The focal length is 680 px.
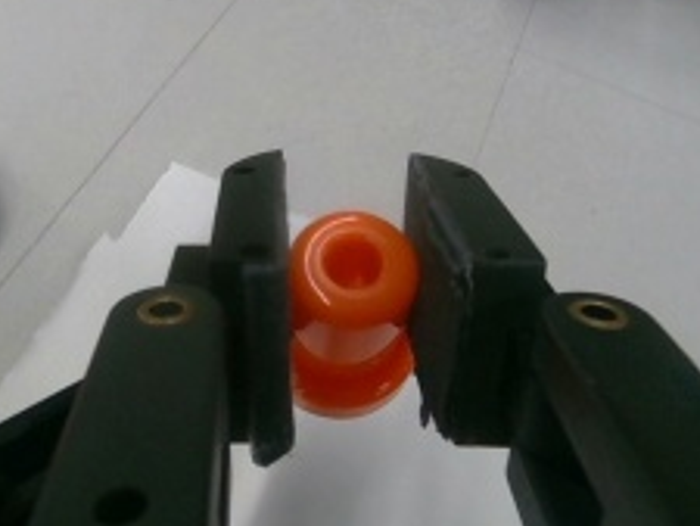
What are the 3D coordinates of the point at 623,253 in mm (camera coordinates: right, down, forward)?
(76, -3, 195)

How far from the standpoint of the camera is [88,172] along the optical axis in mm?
171

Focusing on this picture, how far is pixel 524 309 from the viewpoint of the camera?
8.0 centimetres

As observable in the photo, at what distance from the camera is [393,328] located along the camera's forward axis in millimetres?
100

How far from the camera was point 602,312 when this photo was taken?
0.08 metres

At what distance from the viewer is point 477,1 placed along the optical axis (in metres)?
0.25

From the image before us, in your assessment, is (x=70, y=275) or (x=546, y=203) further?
(x=546, y=203)

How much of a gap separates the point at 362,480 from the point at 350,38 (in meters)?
0.14

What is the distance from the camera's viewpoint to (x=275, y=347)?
0.08 m

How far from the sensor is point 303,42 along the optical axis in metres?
0.22

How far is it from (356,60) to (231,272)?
156mm

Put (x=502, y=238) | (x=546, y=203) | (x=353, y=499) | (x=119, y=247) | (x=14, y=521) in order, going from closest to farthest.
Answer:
1. (x=14, y=521)
2. (x=502, y=238)
3. (x=353, y=499)
4. (x=119, y=247)
5. (x=546, y=203)

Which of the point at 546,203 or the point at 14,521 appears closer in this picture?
the point at 14,521

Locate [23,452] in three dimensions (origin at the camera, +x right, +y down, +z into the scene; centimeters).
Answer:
(-3.3, 1.9, 6.5)

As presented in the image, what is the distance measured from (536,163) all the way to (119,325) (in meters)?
0.16

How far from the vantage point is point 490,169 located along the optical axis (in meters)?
0.20

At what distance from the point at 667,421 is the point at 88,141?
0.16 m
